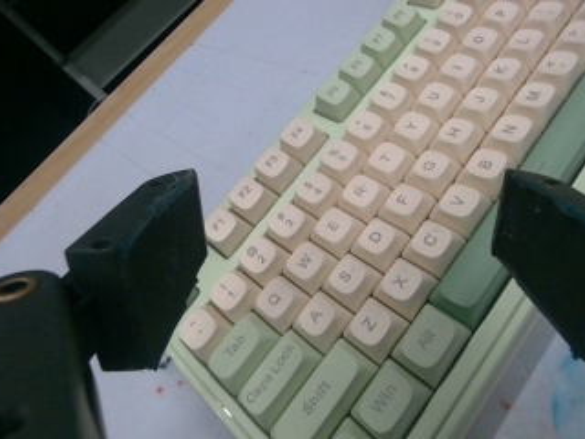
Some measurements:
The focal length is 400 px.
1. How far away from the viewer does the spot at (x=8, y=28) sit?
1.337 meters
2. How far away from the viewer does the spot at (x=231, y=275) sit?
0.168 meters
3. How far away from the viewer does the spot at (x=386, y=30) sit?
0.200 meters
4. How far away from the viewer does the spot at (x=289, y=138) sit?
0.191 meters
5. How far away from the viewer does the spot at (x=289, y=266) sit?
0.161 meters
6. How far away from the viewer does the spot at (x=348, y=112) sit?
0.194 meters
